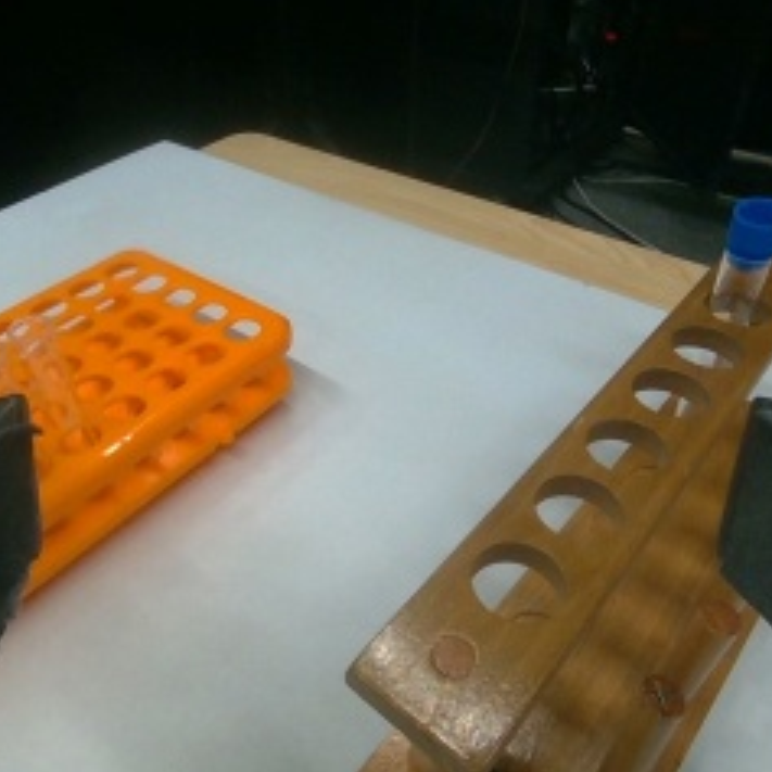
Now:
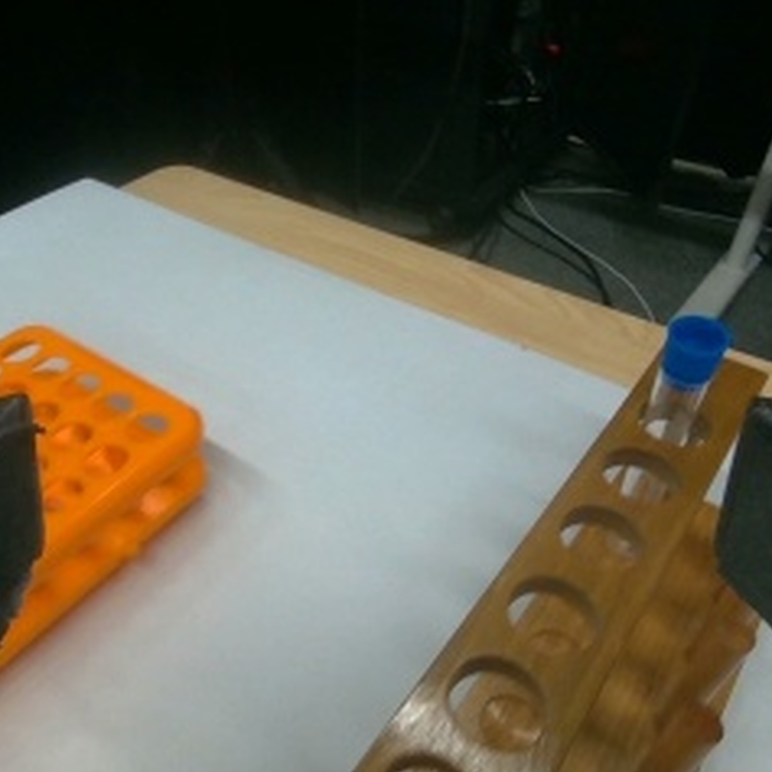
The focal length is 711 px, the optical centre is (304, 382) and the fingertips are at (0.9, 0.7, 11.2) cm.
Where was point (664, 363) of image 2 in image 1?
[727, 248]
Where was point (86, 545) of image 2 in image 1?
[184, 429]
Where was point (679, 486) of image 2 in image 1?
[739, 359]
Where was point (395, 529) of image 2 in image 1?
[463, 433]
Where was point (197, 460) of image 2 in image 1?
[284, 366]
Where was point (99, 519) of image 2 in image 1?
[192, 409]
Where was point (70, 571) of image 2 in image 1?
[170, 451]
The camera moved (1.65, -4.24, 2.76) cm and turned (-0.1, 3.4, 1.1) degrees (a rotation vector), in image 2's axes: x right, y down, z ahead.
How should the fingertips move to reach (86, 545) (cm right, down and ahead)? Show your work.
In image 1: (184, 429)
Lens distortion: small
Corrected for the turn = (184, 429) rotated by (0.1, -3.4, -1.1) degrees = (141, 431)
Parallax in y = 431 - 545 = -114 px
Pixels from centre = 431 - 382 = 49 px
Depth = (focal length * move down - pixels from centre * move ahead) / parallax = (711 * (-4.24) - 49 * 2.76) / (-114) = (-3014.64 - 135.24) / (-114) = -3149.88 / (-114) = 27.6 cm
Right of the camera = (x - centre x) * depth / focal length = (86 - 304) * 27.6 / 711 = -8.5 cm
Down from the camera = (y - centre y) * depth / focal length = (545 - 382) * 27.6 / 711 = 6.3 cm
From the fingertips = (right, down, depth) - fingertips = (-8.5, 6.3, 27.6) - (0.9, 0.7, 11.2) = (-9.4, 5.6, 16.4) cm
Between the fingers? no
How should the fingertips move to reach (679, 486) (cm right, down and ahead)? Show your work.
In image 1: (739, 359)
Lens distortion: small
Corrected for the turn = (739, 359) rotated by (0.1, -3.4, -1.1) degrees = (683, 351)
Parallax in y = 351 - 486 = -135 px
Pixels from centre = 351 - 382 = -31 px
Depth = (focal length * move down - pixels from centre * move ahead) / parallax = (711 * (-4.24) - (-31) * 2.76) / (-135) = (-3014.64 - (-85.56)) / (-135) = -2929.08 / (-135) = 21.7 cm
Right of the camera = (x - centre x) * depth / focal length = (679 - 304) * 21.7 / 711 = 11.4 cm
Down from the camera = (y - centre y) * depth / focal length = (486 - 382) * 21.7 / 711 = 3.2 cm
From the fingertips = (right, down, depth) - fingertips = (11.4, 3.2, 21.7) - (0.9, 0.7, 11.2) = (10.5, 2.5, 10.5) cm
Between the fingers? no
